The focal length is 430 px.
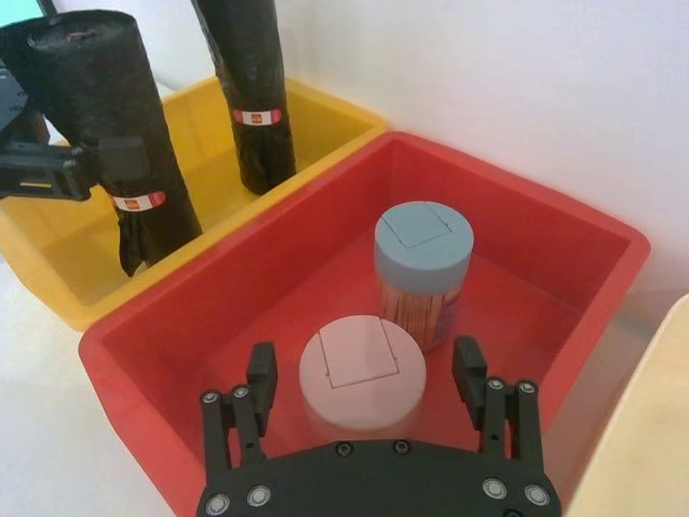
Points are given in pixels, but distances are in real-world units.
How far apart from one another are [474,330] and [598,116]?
0.445 feet

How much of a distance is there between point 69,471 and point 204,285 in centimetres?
12.3

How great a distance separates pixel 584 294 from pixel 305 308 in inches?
6.75

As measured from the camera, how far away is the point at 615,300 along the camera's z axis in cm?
19.4

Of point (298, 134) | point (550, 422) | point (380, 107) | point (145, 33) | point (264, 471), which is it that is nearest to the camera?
point (264, 471)

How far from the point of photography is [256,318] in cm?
26.8

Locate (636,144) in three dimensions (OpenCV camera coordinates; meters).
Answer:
(0.150, -0.059, 0.215)

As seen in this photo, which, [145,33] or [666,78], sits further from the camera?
[145,33]

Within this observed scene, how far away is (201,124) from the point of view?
358 millimetres

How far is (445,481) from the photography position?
9.8 cm

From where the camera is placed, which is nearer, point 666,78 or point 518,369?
point 666,78

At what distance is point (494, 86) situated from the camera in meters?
0.25

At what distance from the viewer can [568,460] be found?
0.21 meters

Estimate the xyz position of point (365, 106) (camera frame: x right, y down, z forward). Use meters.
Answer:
(0.016, -0.115, 0.320)

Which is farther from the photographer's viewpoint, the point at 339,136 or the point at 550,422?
the point at 339,136

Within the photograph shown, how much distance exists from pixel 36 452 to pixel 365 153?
0.846 ft

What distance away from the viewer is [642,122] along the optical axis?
0.21 m

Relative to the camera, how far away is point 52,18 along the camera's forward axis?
200mm

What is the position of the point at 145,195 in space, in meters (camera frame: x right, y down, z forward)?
(-0.115, -0.036, 0.245)

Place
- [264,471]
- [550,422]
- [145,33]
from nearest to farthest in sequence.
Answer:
1. [264,471]
2. [550,422]
3. [145,33]

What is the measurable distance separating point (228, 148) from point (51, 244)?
0.16 m

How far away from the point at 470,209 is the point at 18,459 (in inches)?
11.78

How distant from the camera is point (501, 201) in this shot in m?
0.26
